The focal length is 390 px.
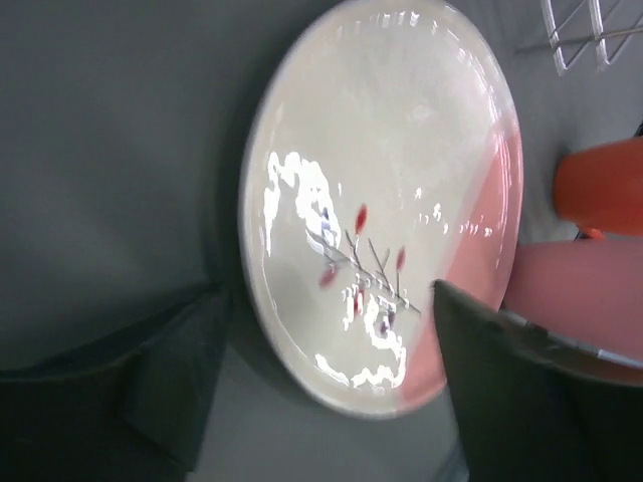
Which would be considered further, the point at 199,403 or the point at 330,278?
the point at 330,278

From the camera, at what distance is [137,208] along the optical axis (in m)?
0.129

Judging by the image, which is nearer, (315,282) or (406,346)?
(315,282)

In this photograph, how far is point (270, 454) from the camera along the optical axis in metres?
0.174

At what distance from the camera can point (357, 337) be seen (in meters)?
0.192

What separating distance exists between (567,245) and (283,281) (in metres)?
0.212

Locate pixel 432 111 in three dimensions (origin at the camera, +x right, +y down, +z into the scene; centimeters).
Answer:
(5.7, -7.0, 21.2)

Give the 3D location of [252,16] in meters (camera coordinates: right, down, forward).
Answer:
(-0.028, -0.085, 0.147)

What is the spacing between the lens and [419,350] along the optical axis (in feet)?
0.736

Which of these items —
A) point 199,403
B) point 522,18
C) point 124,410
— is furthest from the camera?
point 522,18

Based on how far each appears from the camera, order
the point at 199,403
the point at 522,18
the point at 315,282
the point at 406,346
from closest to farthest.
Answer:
1. the point at 199,403
2. the point at 315,282
3. the point at 406,346
4. the point at 522,18

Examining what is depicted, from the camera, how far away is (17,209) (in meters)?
0.109

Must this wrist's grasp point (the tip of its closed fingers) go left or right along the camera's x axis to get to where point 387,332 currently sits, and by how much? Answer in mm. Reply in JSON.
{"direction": "right", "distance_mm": 31}

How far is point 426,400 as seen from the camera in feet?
0.752

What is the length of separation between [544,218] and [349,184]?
230 millimetres

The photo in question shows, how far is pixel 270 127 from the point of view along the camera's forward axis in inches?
5.76

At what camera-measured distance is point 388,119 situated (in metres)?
0.191

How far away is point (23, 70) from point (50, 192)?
0.033 metres

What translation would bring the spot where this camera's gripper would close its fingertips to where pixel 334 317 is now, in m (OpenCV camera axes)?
(0.003, 0.016, 0.032)

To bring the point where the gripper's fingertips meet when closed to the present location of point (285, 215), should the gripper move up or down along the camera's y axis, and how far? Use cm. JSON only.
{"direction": "up", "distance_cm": 3.0}

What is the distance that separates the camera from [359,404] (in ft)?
0.643

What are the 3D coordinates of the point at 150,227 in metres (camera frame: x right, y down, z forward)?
(-0.060, -0.005, 0.132)

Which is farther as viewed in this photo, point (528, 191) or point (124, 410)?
point (528, 191)

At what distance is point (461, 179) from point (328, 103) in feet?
0.356

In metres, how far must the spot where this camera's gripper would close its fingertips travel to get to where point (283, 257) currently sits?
0.024

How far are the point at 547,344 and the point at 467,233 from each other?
16.4 cm

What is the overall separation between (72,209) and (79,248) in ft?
0.040
